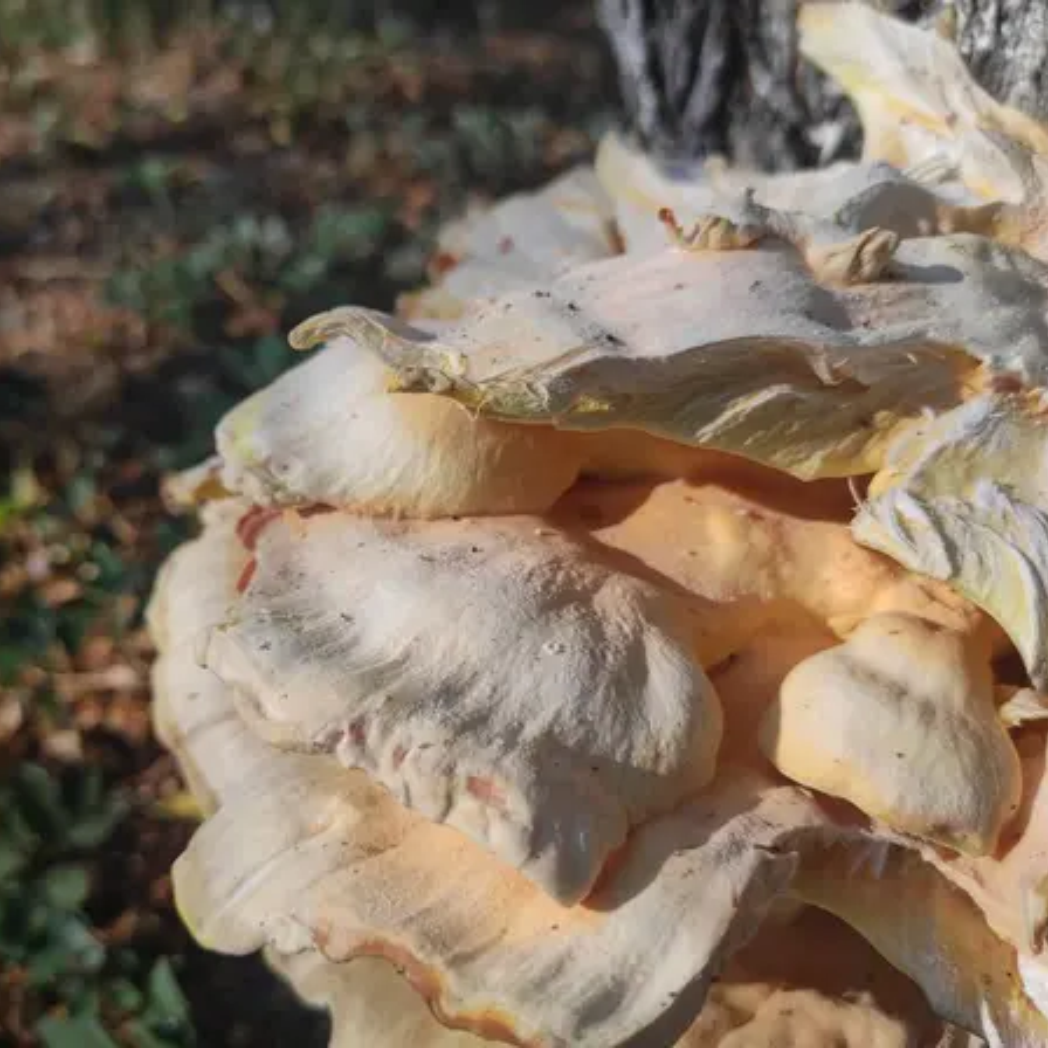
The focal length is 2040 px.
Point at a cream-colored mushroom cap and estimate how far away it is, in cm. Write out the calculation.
Position in the image: (901, 733)
Edges: (794, 670), (1016, 801)
Size in pixels = sqrt((1016 - 794)**2 + (801 - 670)**2) = 258 px
Actual size ~ 5.0 cm
Depth = focal length * actual size / size in pixels = 2040 * 5.0 / 258 = 39.5 cm
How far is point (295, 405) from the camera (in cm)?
45.8
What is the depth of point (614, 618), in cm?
41.9
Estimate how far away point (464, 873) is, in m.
0.414
